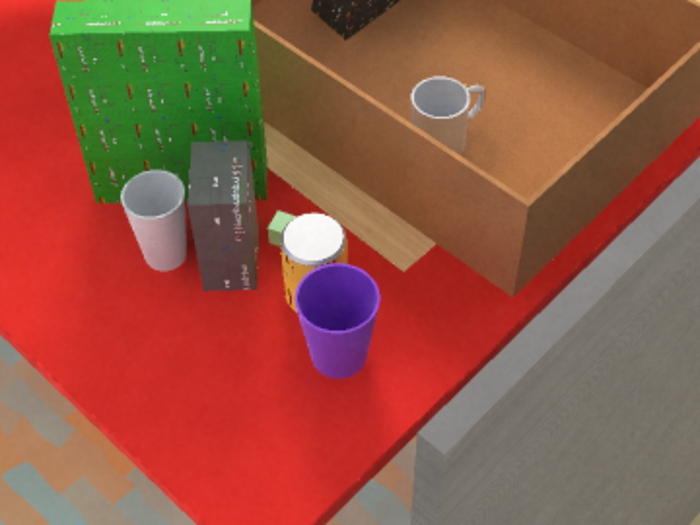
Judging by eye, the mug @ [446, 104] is five feet from the camera.
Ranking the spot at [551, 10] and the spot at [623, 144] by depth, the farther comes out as the spot at [551, 10].
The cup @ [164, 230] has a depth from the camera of four feet.
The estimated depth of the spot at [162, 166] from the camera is five feet.
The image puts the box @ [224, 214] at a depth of four feet.
